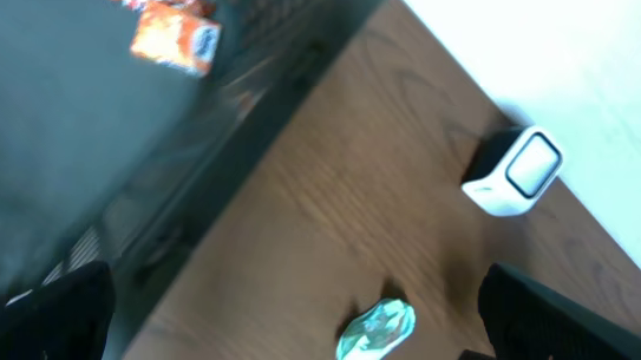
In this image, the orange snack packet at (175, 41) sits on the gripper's left.
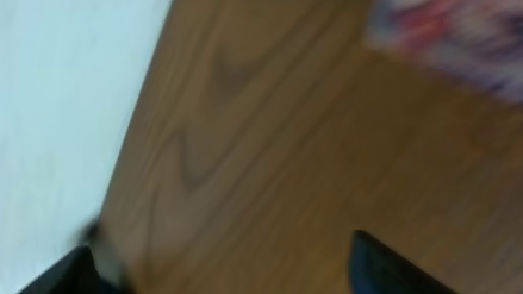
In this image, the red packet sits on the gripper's right.
